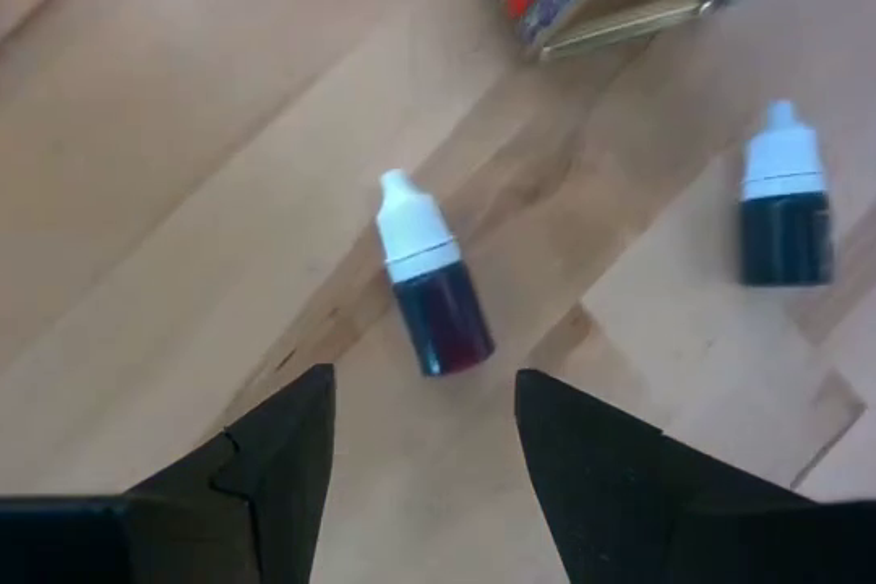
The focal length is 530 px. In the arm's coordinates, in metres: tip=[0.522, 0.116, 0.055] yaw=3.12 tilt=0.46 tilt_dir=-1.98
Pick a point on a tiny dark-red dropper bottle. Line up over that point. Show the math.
Tiny dark-red dropper bottle: at (432, 281)
Where the gripper would land: (399, 378)
Error right in the image ~ 0.004 m
Error up in the image ~ 0.023 m
Image right, in the arm's axes = (cos(yaw), sin(yaw)) = (cos(3.12), sin(3.12)) = (-1.000, 0.022)
Image up, in the arm's axes = (-sin(yaw), cos(yaw)) = (-0.022, -1.000)
Move = error right * image right + error up * image up = 0.004 * (-1.000, 0.022) + 0.023 * (-0.022, -1.000) = (-0.005, -0.023) m
Target = tip + move = (0.522, 0.116) + (-0.005, -0.023) = (0.517, 0.093) m
Length of the move = sqrt((-0.005)**2 + (-0.023)**2) = 0.024 m
Lined up before moving (within 0.02 m)? 0.024 >= 0.02, so no
